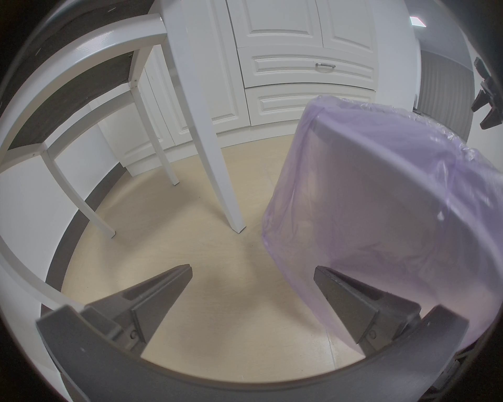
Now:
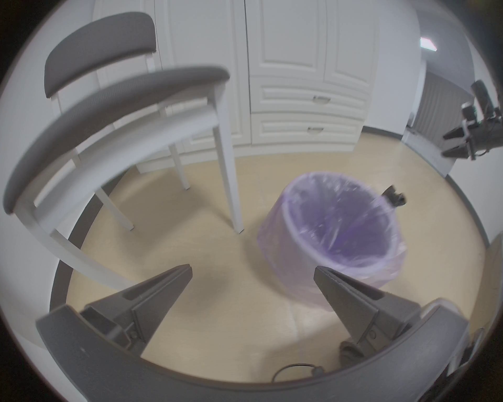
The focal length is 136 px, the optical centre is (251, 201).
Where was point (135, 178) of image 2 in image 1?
[126, 183]
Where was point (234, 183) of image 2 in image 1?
[213, 138]
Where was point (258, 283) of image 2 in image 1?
[272, 312]
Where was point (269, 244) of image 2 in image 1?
[290, 247]
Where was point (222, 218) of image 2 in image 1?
[215, 214]
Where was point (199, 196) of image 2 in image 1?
[188, 190]
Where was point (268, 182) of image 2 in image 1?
[275, 164]
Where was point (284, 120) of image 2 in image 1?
[285, 93]
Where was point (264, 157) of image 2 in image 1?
[268, 140]
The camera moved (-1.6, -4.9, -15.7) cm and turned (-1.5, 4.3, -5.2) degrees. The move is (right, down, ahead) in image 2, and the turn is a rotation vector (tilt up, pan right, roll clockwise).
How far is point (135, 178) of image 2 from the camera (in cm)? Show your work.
Same point in image 1: (126, 183)
Lens distortion: too large to triangulate
Estimated depth ≈ 75.4 cm
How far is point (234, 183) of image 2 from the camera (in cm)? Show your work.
Same point in image 1: (213, 138)
Lens distortion: too large to triangulate
Estimated depth ≈ 31.9 cm
